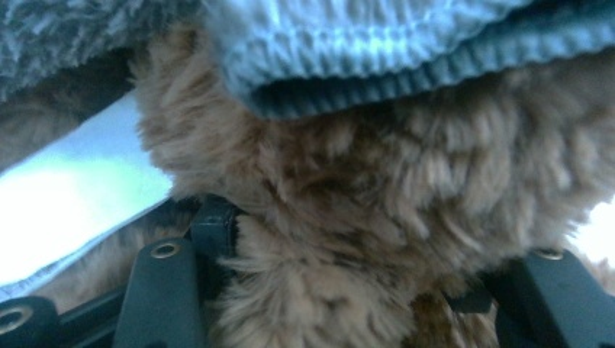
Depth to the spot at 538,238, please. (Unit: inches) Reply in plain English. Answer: That's 2.6 in.
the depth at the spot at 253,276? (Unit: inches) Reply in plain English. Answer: 2.9 in.
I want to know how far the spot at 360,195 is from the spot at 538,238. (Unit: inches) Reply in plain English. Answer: That's roughly 1.6 in.
